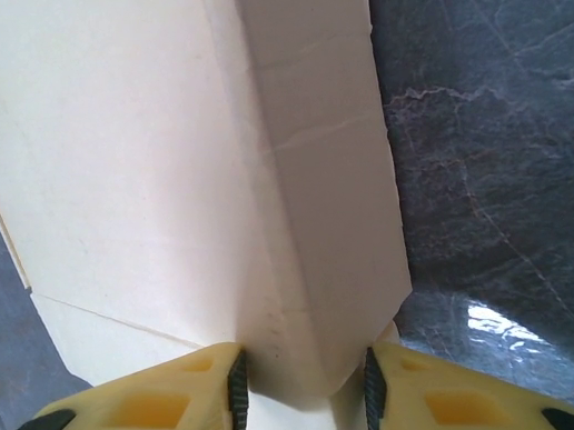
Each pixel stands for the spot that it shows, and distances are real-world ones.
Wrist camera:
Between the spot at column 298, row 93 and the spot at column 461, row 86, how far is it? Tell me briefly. Roughly 3.5 cm.
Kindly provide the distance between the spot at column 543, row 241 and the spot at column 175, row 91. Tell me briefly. Roughly 7.6 cm in a straight line.
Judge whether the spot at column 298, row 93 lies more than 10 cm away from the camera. no
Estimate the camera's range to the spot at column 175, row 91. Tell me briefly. About 7.6 cm.
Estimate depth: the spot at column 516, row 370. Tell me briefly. About 9.8 cm.
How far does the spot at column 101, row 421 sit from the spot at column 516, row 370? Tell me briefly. Around 8.6 cm.
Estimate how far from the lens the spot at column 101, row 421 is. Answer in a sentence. It's roughly 6.3 cm from the lens.
